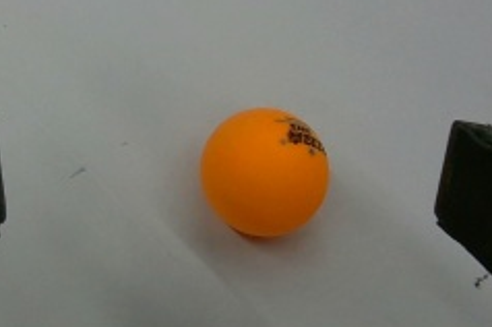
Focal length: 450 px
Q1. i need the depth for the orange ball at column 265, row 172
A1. 12 cm

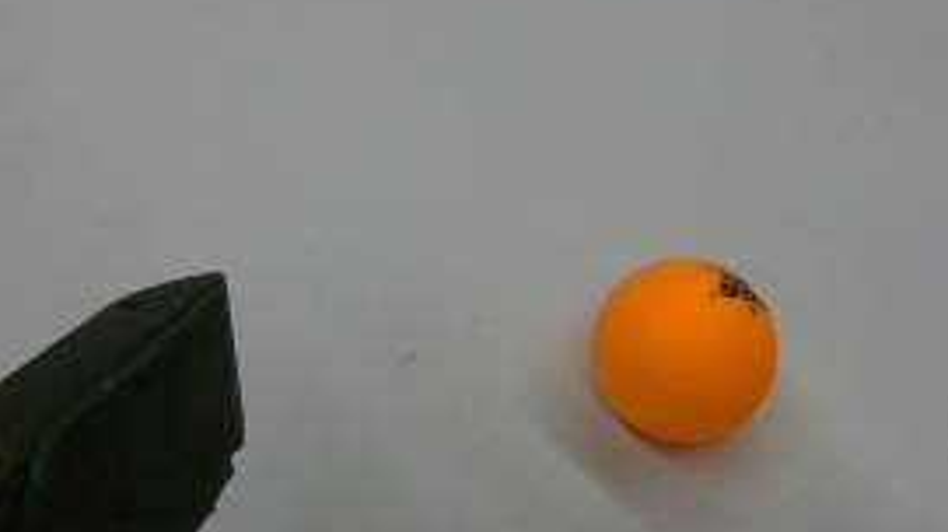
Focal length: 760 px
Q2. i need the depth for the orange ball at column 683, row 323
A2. 15 cm

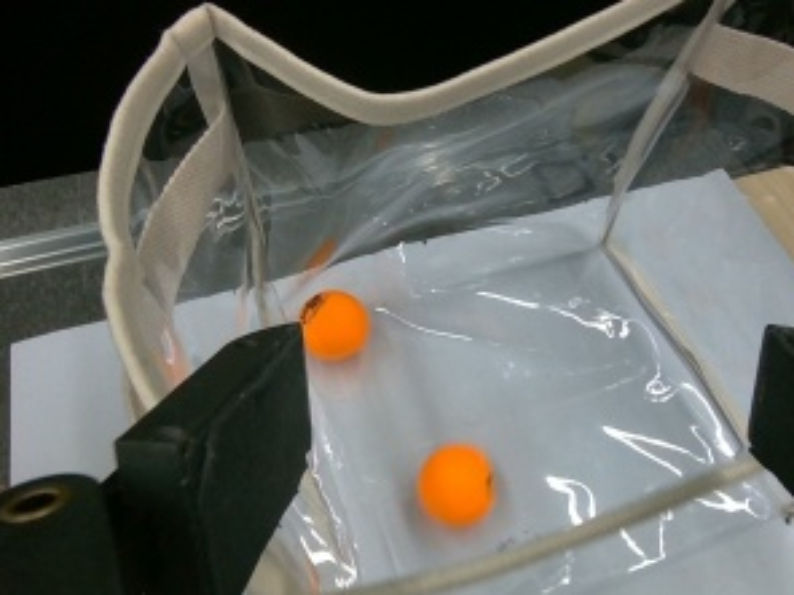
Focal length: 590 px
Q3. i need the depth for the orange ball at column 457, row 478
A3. 29 cm

